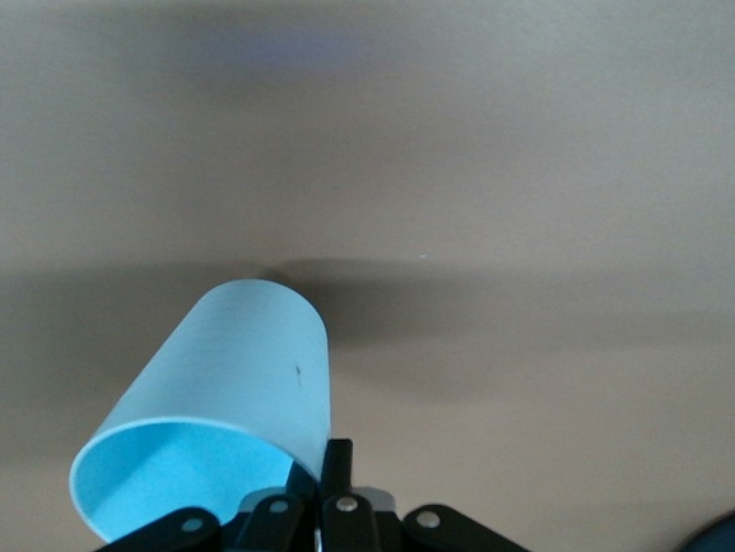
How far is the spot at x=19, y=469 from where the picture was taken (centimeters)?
27.8cm

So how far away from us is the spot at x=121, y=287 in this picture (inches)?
8.4in

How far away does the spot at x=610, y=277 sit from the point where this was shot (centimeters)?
20.5cm

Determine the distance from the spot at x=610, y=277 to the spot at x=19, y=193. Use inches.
9.5in

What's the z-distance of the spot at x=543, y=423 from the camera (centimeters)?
24.9cm

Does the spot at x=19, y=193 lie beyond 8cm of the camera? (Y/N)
Y

